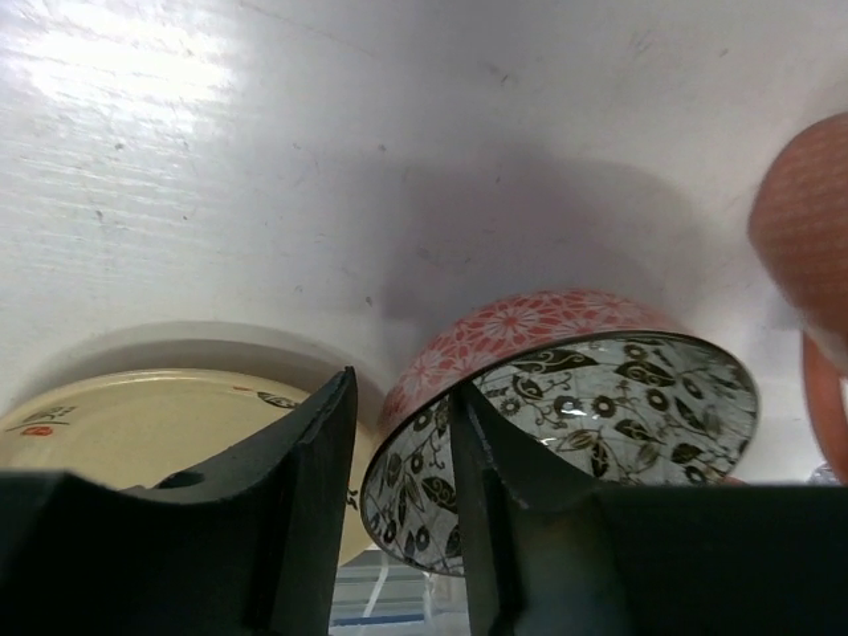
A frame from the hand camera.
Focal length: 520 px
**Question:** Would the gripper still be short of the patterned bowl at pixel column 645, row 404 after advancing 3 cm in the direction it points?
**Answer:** no

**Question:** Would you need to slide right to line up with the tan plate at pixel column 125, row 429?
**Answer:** no

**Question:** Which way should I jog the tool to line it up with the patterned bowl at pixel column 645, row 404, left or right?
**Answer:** Right!

